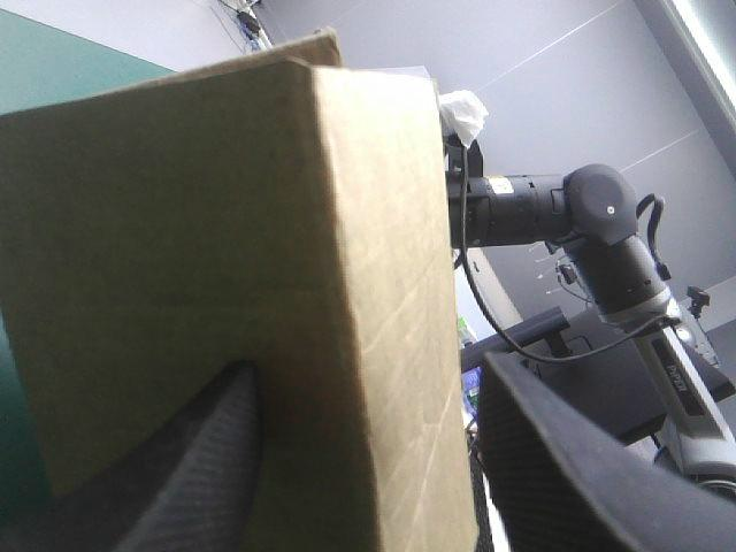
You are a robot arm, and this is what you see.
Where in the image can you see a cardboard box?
(207, 229)
